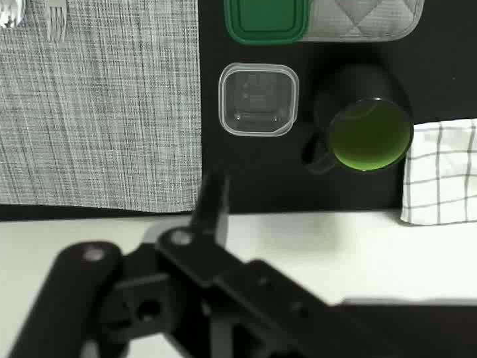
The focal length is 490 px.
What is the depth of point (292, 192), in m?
0.650
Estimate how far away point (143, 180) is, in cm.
64.4
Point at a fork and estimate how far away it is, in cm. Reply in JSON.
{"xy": [55, 5], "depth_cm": 52.6}
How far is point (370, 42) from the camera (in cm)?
54.2
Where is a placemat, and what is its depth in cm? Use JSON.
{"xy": [101, 97], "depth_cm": 58.4}
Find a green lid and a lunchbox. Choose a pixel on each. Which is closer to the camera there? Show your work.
Green lid: pixel (265, 2), depth ≈ 51.3 cm
Lunchbox: pixel (258, 100), depth ≈ 57.2 cm
Depths: 51.3 < 57.2
Closer to the camera: green lid
